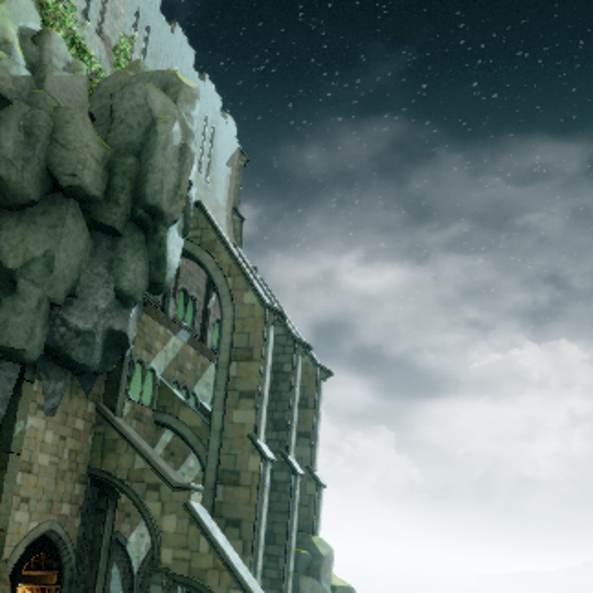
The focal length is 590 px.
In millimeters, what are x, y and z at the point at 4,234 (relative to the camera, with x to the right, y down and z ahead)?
(-9234, -1946, 17896)

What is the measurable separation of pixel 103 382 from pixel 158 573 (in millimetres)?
7742

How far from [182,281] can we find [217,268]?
3.30 m

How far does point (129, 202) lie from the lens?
67.5 ft

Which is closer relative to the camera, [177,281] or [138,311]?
[138,311]

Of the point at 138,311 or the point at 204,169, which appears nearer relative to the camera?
the point at 138,311

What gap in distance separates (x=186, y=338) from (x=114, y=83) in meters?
11.5

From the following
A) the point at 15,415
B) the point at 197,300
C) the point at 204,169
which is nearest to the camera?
the point at 15,415

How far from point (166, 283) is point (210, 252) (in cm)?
667

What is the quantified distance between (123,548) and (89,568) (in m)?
3.07

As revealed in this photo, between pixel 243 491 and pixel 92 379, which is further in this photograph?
pixel 243 491

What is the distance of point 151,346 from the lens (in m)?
25.6

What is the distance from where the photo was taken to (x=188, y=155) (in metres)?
22.0

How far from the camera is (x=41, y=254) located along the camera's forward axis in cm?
1812

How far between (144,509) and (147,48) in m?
22.2

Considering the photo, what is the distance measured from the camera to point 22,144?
18123mm

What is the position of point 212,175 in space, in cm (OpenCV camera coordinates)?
(-532, -688, 3638)

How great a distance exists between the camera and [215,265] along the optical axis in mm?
27453

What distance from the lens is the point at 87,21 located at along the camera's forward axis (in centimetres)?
2550

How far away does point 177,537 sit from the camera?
18.4 meters

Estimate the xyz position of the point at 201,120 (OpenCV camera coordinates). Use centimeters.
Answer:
(-578, -969, 3543)

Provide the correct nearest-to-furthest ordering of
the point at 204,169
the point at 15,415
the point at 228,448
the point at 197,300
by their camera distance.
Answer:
the point at 15,415 → the point at 228,448 → the point at 197,300 → the point at 204,169

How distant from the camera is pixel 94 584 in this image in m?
18.7
